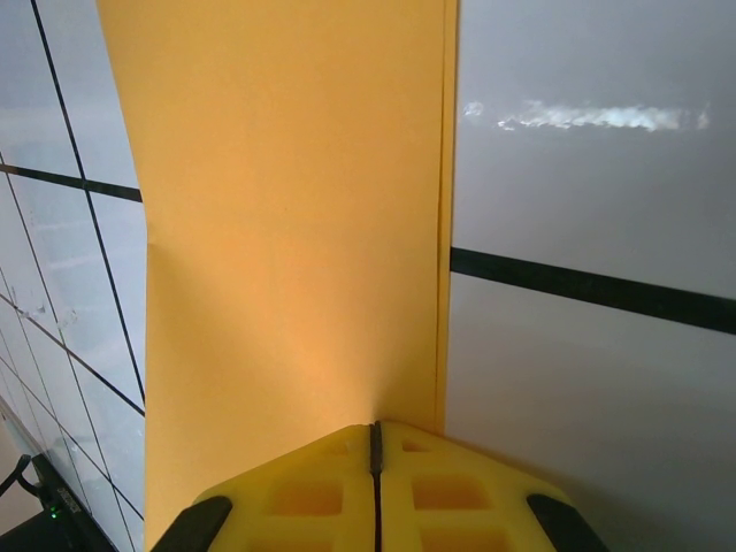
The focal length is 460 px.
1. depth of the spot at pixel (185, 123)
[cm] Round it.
10 centimeters
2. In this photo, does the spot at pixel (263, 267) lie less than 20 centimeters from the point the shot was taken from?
yep
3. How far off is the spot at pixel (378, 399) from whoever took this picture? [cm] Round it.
9 centimeters
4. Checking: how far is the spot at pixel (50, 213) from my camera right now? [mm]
193 millimeters
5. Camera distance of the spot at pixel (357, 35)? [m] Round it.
0.07 meters
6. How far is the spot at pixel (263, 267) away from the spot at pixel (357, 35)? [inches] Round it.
2 inches
